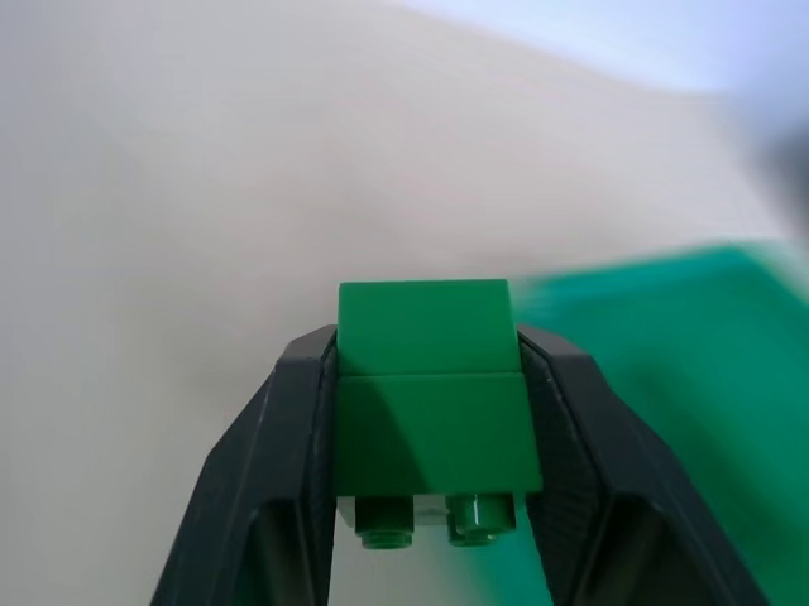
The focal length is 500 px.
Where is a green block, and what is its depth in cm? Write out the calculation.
Location: (450, 327)
Endpoints: (337, 330), (513, 326)
Span in pixels = √((513 − 337)² + (330 − 326)²) = 176 px
True span ≈ 3.0 cm
Distance = focal length × true span ÷ span in pixels = 500 × 3.0 ÷ 176 = 8.5 cm
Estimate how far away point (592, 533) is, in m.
0.06
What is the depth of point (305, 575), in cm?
6.2
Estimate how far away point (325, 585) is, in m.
0.07
